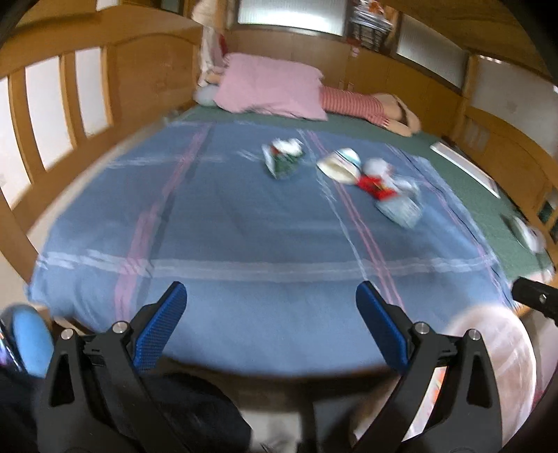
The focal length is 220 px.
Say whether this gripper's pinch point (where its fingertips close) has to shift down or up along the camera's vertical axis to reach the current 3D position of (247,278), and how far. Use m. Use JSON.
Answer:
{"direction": "down", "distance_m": 0.032}

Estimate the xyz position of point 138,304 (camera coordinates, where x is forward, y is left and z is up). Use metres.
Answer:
(0.207, 0.157, -0.095)

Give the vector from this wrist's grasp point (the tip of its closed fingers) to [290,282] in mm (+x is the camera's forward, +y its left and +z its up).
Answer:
(126, -25, -37)

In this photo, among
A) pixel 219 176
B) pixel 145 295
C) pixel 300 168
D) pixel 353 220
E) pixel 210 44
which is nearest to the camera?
pixel 145 295

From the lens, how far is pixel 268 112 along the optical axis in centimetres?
80.7

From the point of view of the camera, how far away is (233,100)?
787mm

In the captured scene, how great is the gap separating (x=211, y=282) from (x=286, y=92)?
0.870m

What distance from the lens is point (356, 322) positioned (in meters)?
0.222

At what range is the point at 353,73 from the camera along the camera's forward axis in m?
1.110

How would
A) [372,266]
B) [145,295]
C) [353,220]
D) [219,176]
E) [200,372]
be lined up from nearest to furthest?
[200,372]
[145,295]
[372,266]
[353,220]
[219,176]

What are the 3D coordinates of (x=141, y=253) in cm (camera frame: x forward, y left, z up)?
(25.9, 18.0, -4.1)

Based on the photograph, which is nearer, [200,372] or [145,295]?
[200,372]

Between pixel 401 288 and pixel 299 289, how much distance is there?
0.506 ft

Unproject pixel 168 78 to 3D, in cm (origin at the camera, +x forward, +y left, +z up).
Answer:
(61.9, 39.3, 56.3)

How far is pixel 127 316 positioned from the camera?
194mm

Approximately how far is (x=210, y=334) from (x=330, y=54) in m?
1.568

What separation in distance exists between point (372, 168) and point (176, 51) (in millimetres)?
850

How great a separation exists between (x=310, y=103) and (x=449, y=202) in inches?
27.38

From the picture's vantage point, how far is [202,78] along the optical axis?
35.29 inches

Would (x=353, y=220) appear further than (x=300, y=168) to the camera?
No

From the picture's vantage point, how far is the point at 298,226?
331 mm

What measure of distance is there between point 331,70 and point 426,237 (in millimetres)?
1317

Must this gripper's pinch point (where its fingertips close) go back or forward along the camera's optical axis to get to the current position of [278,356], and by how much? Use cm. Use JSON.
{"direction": "forward", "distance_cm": 6.3}

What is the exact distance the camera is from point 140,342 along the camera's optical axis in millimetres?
58

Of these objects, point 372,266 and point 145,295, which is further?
point 372,266

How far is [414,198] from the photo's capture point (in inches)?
15.26

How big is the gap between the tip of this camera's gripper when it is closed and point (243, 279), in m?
0.131
